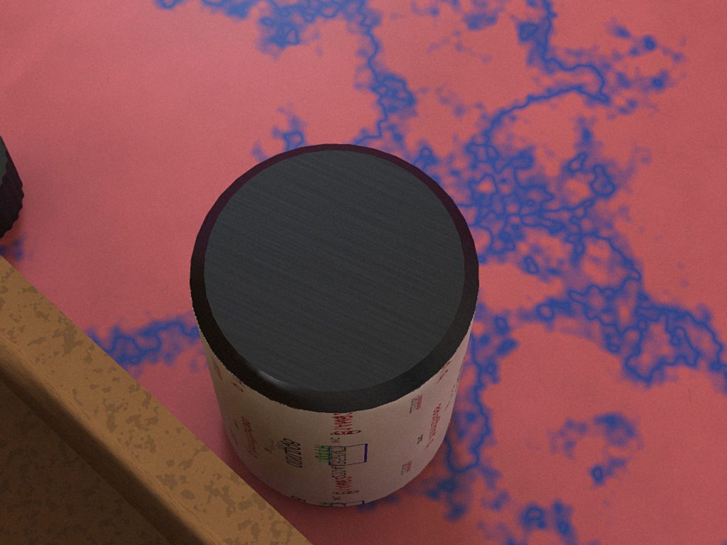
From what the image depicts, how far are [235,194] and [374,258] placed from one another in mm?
40

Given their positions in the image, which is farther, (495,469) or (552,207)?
(552,207)

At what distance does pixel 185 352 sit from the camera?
1.592 ft

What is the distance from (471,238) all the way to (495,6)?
6.89 inches

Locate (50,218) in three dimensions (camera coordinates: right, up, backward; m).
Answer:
(-0.105, 0.018, -0.502)

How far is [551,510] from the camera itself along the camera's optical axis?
1.532 ft

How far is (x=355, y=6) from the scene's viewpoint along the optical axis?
535mm

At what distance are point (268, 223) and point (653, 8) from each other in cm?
21.6

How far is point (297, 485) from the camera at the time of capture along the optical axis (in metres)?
0.444

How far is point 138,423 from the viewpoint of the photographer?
0.352 meters

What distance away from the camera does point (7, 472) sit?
46.6 cm

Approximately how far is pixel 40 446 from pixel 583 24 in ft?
0.782

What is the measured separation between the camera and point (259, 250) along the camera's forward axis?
14.94 inches

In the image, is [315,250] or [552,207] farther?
[552,207]

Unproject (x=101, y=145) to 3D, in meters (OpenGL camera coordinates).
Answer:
(-0.090, 0.044, -0.513)

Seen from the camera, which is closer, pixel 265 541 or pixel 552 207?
pixel 265 541

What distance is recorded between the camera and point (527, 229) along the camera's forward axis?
0.503 m
